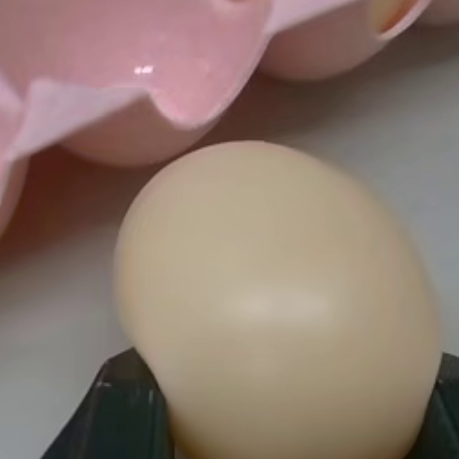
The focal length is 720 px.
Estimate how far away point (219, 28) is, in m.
0.126
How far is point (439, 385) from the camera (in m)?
0.084
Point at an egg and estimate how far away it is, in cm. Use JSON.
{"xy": [275, 303], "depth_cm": 7.9}
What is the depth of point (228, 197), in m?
0.089
